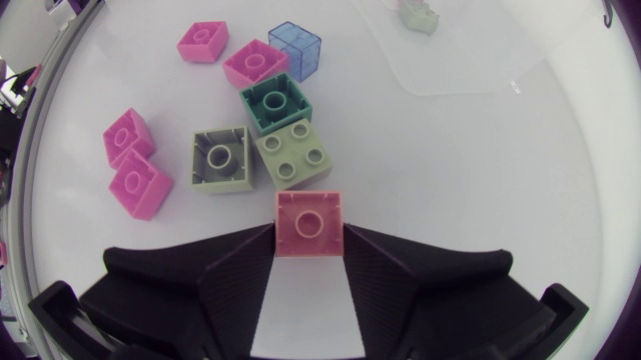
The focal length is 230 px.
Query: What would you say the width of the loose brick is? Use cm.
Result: 3.0 centimetres
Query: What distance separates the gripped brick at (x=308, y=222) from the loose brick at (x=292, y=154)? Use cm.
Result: 4.4 centimetres
